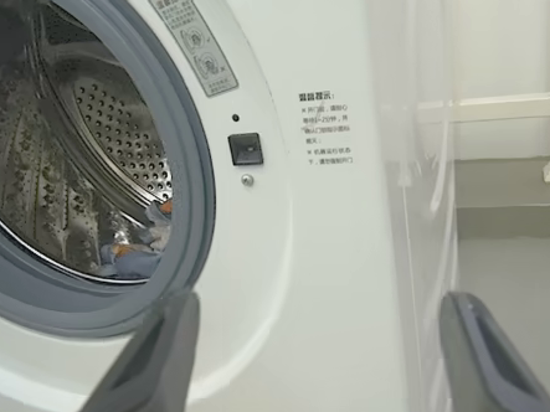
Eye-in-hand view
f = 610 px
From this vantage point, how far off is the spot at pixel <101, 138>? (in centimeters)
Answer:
That's 92 centimeters.
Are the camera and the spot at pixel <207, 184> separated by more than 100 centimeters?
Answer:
no
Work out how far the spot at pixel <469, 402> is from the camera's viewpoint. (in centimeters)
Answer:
9 centimeters from the camera.
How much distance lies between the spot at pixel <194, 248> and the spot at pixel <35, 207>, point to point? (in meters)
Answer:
Approximately 0.43 meters.
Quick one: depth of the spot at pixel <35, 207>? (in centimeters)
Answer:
81 centimeters from the camera.
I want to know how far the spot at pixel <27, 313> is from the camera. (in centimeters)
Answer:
That's 57 centimeters.
